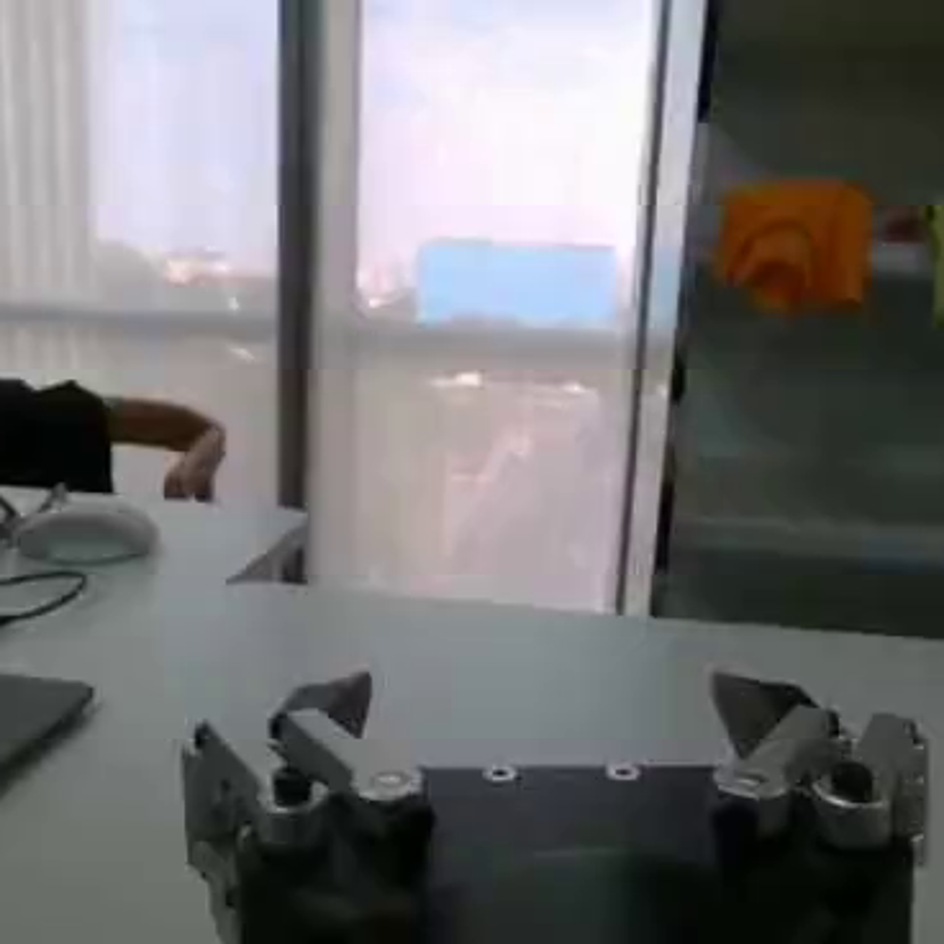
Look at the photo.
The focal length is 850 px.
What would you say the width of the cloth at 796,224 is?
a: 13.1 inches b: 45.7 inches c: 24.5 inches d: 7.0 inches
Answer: d
